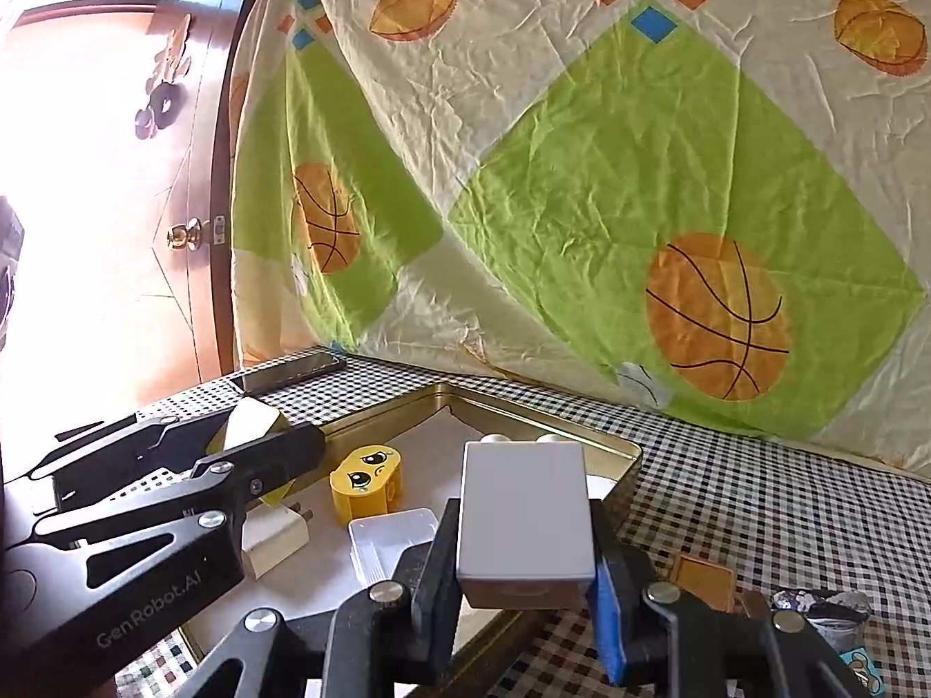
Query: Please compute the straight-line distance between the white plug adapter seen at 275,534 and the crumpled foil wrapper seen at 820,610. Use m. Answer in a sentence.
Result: I get 0.303 metres.
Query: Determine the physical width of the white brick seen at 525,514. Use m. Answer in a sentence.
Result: My estimate is 0.031 metres.
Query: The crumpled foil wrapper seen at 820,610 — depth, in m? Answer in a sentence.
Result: I'd say 0.162 metres.
